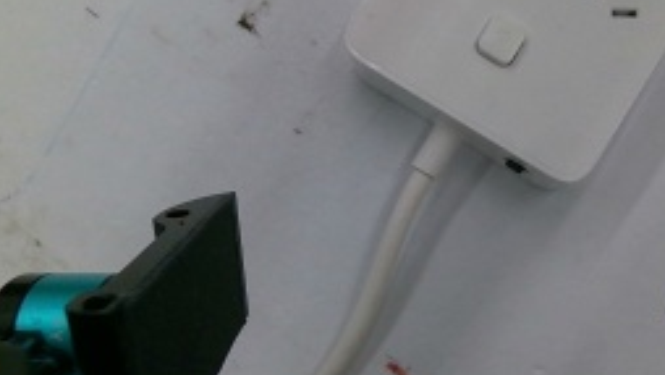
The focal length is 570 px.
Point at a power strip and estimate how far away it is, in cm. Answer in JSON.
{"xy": [524, 6], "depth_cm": 16.9}
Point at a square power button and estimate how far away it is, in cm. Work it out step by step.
Position in the image: (503, 32)
Endpoints: (490, 61), (510, 21)
Span in the image = sqrt((510 - 490)^2 + (61 - 21)^2) = 45 px
Actual span: about 1.3 cm
Distance = focal length * actual span / span in the image = 570 * 1.3 / 45 = 16.5 cm
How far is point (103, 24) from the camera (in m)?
0.206
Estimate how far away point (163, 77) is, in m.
0.205
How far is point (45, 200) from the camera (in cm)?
20.7
